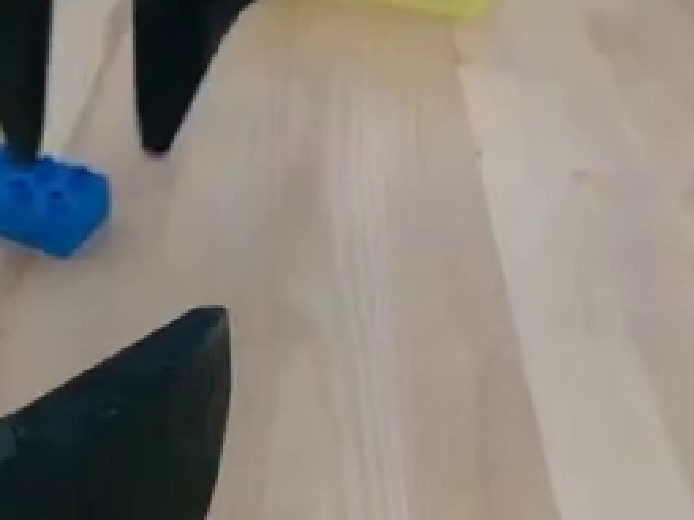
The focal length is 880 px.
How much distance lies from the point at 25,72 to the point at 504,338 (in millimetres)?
191

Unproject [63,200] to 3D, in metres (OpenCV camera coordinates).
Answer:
(-0.107, -0.023, 0.340)

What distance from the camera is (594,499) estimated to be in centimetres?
28.4

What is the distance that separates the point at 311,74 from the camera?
46.9cm

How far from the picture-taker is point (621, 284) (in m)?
0.365

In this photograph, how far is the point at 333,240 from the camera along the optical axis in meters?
0.368

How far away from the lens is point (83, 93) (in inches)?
17.00

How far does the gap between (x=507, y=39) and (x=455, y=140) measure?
12.6cm

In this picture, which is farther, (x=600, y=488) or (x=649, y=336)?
(x=649, y=336)

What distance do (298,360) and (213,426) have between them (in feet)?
0.709

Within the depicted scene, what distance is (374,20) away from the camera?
1.726ft

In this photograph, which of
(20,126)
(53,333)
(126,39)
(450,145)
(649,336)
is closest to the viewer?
(20,126)

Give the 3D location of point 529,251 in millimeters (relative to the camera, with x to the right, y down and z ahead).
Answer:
(78, -4, 375)

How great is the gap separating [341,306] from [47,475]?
0.272 metres

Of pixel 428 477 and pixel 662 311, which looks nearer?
pixel 428 477

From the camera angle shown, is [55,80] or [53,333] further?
[55,80]

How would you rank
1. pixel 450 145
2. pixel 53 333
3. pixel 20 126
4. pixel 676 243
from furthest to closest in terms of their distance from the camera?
pixel 450 145 → pixel 676 243 → pixel 53 333 → pixel 20 126

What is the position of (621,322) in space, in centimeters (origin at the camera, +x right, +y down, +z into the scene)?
(10.9, 2.5, 34.8)

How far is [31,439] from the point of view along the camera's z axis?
2.88 inches

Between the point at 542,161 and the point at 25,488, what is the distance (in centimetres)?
38.8

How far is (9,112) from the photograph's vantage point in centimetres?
26.7

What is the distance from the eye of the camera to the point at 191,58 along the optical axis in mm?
303

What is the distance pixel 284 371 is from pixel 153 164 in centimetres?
13.2
